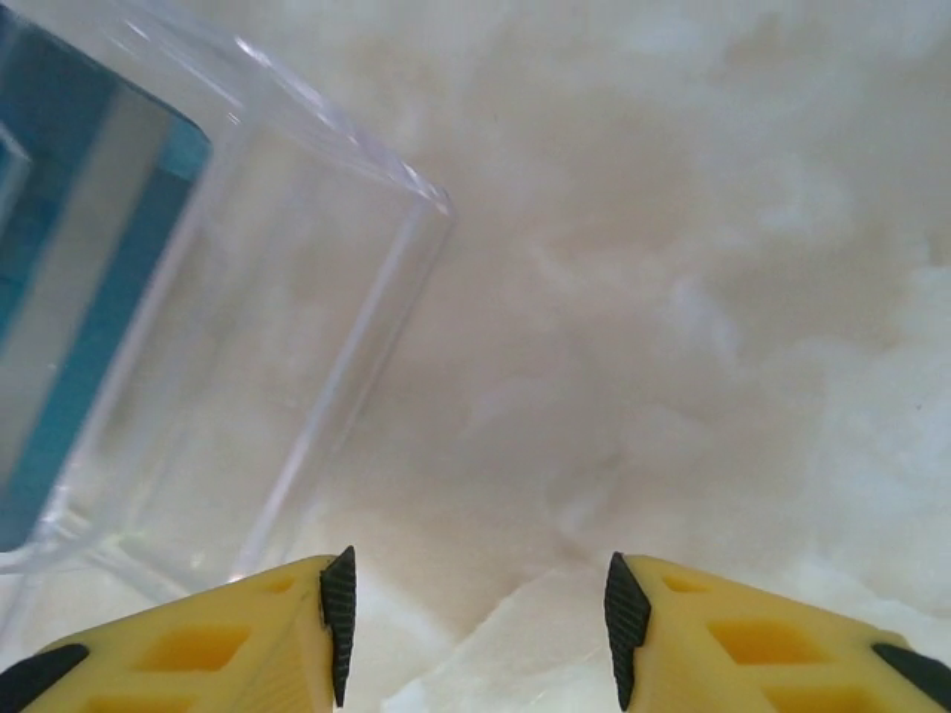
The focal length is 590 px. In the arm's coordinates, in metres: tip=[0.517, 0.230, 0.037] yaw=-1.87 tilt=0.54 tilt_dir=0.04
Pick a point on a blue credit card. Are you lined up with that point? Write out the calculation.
Blue credit card: at (52, 253)
Going straight down, the gripper lands at: (501, 546)
Error right in the image: about -0.067 m
Error up in the image: about 0.053 m
Image right, in the arm's axes = (cos(yaw), sin(yaw)) = (cos(-1.87), sin(-1.87)) = (-0.295, -0.956)
Image up, in the arm's axes = (-sin(yaw), cos(yaw)) = (0.956, -0.295)
Move = error right * image right + error up * image up = -0.067 * (-0.295, -0.956) + 0.053 * (0.956, -0.295) = (0.070, 0.048) m
Target = tip + move = (0.517, 0.230) + (0.070, 0.048) = (0.587, 0.278) m
Length of the move = sqrt(0.070^2 + 0.048^2) = 0.085 m
Lined up (within 0.02 m)? 0.085 >= 0.02, so no
